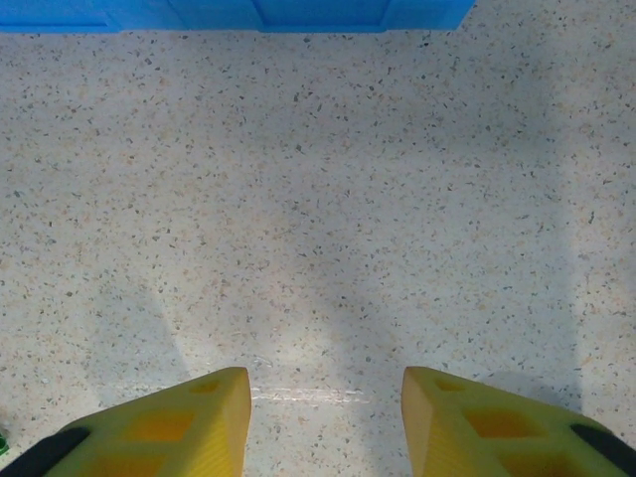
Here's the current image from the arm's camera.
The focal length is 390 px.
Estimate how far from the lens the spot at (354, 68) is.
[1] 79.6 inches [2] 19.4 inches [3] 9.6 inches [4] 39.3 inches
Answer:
[3] 9.6 inches
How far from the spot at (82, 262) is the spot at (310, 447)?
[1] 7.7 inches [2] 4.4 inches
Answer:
[1] 7.7 inches
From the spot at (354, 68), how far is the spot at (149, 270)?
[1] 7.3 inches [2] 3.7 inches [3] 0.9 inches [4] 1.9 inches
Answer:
[1] 7.3 inches
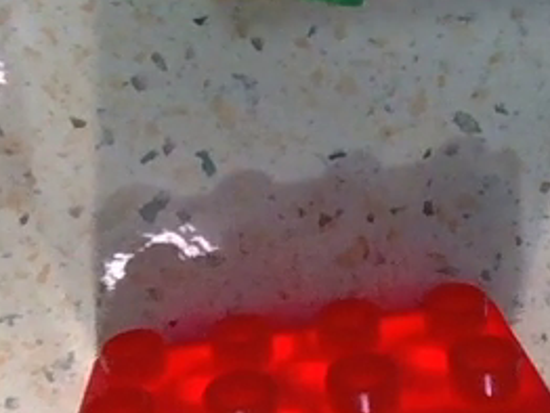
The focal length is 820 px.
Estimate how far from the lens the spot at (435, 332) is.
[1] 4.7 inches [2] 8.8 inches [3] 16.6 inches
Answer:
[1] 4.7 inches
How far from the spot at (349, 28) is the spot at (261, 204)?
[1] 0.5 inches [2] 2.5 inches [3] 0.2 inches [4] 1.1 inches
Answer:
[4] 1.1 inches
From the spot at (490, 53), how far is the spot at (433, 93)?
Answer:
0.4 inches
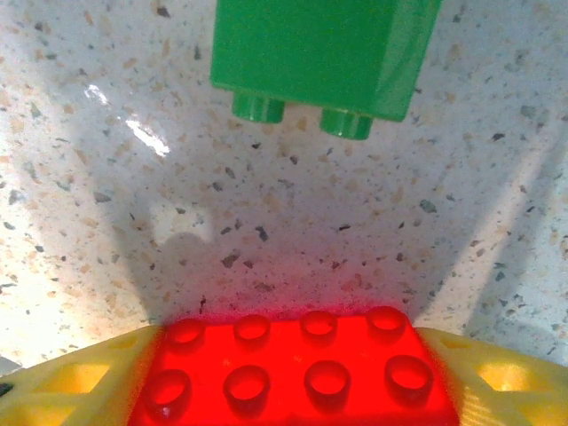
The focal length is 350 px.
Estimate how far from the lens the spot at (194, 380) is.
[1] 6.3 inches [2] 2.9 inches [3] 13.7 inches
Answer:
[2] 2.9 inches
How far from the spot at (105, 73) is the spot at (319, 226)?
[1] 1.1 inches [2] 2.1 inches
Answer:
[2] 2.1 inches
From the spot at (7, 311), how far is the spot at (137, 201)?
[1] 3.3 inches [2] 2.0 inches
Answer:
[2] 2.0 inches
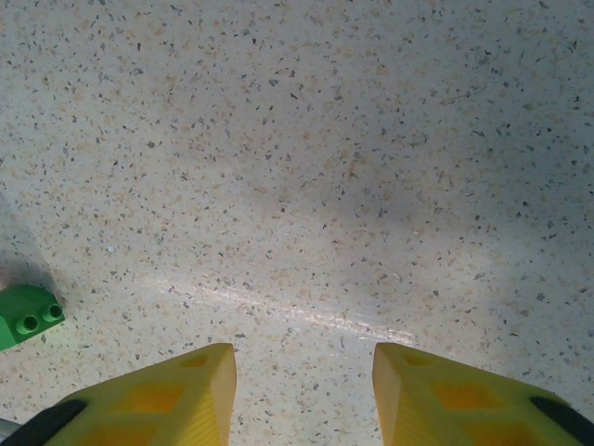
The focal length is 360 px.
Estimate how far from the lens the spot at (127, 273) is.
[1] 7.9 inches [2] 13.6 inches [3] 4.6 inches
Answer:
[1] 7.9 inches
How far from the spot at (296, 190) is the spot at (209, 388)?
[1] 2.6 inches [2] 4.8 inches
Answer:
[2] 4.8 inches
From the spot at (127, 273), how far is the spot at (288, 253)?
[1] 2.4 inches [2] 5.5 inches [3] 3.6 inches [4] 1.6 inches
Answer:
[3] 3.6 inches
